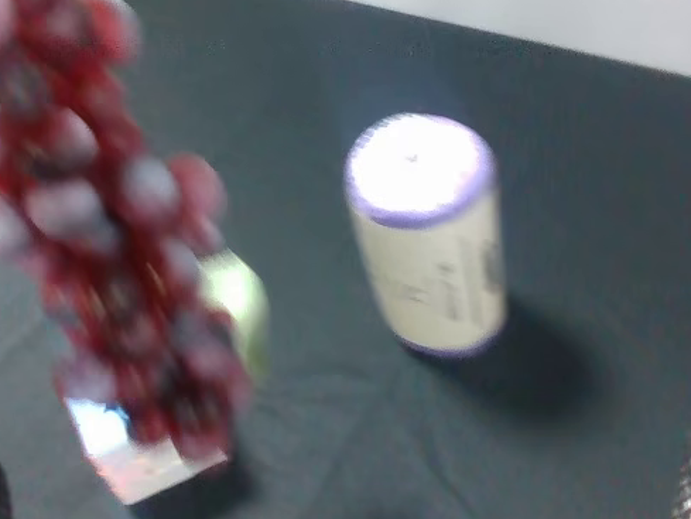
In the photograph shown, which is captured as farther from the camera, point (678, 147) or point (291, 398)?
point (678, 147)

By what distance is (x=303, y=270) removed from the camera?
1.652ft

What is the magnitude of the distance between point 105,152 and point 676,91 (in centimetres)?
43.8

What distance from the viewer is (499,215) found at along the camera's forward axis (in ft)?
1.680

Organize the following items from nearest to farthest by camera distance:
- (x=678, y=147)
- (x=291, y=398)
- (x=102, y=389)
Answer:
(x=102, y=389) → (x=291, y=398) → (x=678, y=147)

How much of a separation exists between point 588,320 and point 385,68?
24.5cm

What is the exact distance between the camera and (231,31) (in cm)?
65.7

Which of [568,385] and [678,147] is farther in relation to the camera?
[678,147]

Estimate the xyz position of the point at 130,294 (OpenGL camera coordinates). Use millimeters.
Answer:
(-65, -11, -257)

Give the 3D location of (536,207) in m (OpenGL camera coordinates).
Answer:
(0.113, 0.031, -0.512)

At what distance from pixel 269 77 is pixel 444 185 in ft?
0.958

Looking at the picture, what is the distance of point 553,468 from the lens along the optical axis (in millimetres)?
406

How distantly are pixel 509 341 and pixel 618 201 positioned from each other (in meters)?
0.119

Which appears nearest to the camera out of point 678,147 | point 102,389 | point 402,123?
point 102,389

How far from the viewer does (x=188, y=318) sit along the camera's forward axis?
27.0cm

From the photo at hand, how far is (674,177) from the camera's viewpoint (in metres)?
0.514

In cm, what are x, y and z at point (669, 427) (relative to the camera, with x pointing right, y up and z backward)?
(15.3, -8.0, -41.3)

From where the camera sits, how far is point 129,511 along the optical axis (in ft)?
1.372

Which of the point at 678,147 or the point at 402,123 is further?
the point at 678,147

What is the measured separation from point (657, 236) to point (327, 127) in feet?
0.726

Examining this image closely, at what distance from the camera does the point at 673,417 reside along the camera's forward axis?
416 millimetres

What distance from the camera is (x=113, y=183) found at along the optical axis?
0.234 metres

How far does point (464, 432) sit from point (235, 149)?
258 millimetres
